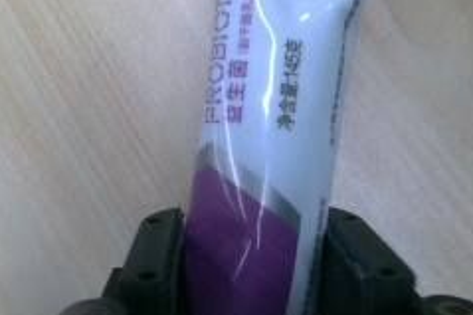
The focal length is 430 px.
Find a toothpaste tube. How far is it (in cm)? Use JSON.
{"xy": [287, 20], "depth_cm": 6.9}
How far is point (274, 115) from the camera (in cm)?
7.0
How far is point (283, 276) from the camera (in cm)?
7.4
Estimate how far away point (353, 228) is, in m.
0.084
